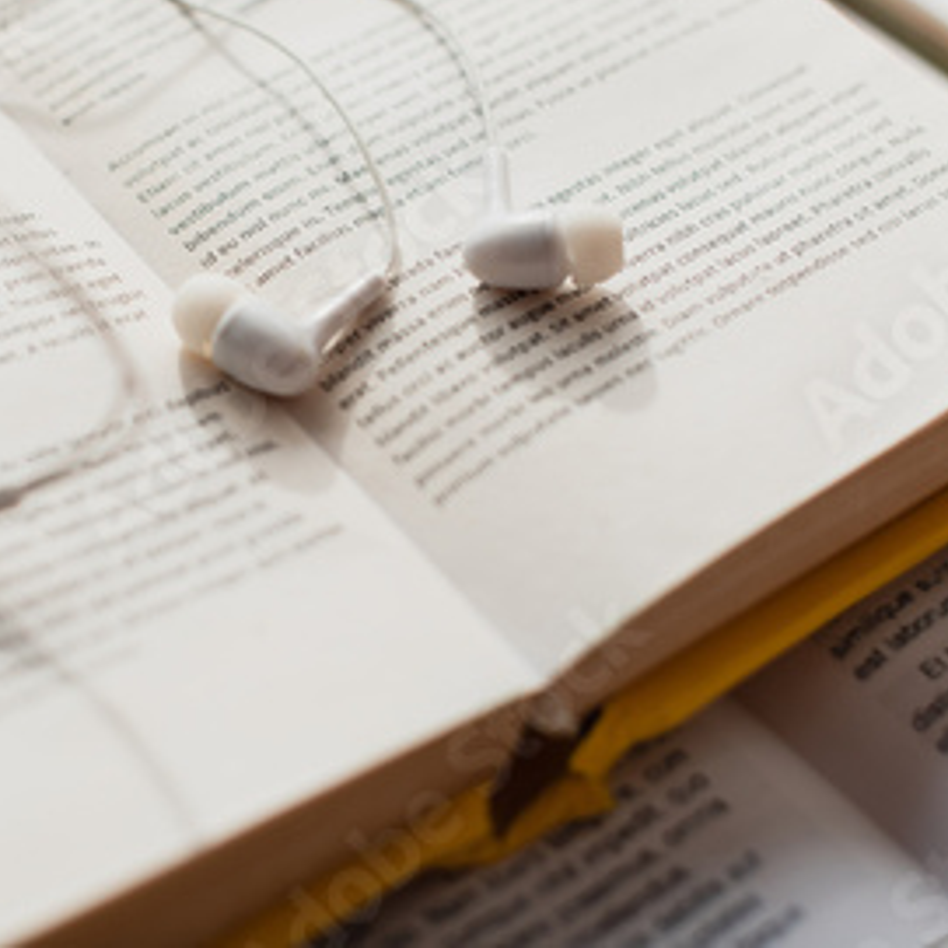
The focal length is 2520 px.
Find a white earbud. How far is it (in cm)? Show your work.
Pixel: (267, 330)
Edges: (180, 330), (390, 288)
Apparent size = √((390 - 180)² + (330 - 288)²) = 214 px
Physical size ≈ 2.6 cm
Distance from the camera = focal length · physical size / apparent size = 2520 · 2.6 / 214 = 30.6 cm
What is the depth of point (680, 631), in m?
0.297
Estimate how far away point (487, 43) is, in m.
0.353
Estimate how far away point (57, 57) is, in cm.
35.2
